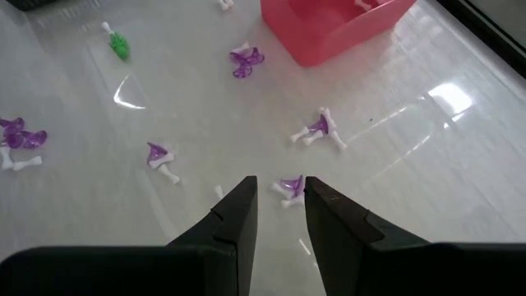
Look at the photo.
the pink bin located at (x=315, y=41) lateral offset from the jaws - right by 0.045 m
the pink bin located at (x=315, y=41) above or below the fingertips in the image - above
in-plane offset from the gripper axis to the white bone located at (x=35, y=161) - left by 0.242 m; down by 0.054 m
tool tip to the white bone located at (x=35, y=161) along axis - 0.152 m
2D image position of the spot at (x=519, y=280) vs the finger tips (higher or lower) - lower
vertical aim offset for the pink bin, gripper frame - up by 0.060 m
